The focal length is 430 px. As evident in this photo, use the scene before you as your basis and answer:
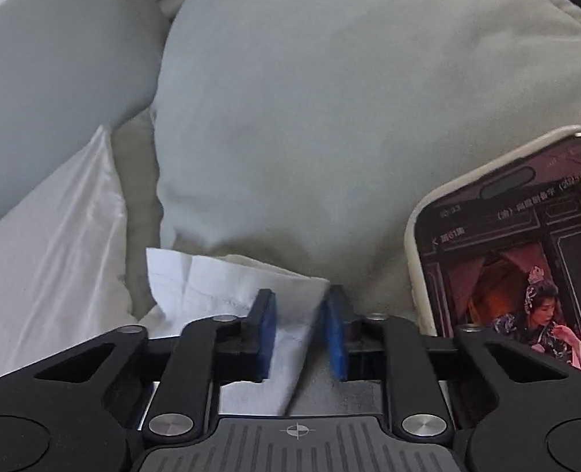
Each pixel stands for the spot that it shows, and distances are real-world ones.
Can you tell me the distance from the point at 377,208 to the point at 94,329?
22.0 centimetres

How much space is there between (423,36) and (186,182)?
0.165m

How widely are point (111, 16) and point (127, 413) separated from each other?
50.9cm

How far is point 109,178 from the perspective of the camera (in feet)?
1.301

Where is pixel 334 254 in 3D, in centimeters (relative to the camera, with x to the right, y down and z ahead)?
(1.6, 0.7, 16.0)

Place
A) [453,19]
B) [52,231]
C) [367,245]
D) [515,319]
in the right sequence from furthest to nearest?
[52,231], [453,19], [367,245], [515,319]

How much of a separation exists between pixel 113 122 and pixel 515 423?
1.721 feet

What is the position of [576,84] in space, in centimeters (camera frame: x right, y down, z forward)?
(11.1, -5.7, 13.2)

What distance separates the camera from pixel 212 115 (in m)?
0.268

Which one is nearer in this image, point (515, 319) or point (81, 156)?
point (515, 319)

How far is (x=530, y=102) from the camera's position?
0.138m

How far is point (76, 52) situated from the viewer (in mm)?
449

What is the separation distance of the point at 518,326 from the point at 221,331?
0.080 m

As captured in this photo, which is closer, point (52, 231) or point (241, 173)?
point (241, 173)

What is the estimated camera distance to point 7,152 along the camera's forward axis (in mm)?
486

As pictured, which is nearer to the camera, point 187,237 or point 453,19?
point 453,19

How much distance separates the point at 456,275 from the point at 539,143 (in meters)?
0.052

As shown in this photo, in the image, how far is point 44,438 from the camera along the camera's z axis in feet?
0.168

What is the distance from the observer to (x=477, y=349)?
79 millimetres

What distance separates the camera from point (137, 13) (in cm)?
45.2

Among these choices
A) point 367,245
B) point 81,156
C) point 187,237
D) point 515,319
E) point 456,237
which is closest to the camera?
point 515,319

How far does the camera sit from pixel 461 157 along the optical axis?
14.3cm

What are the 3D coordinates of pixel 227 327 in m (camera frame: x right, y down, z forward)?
(-0.014, 0.021, 0.095)
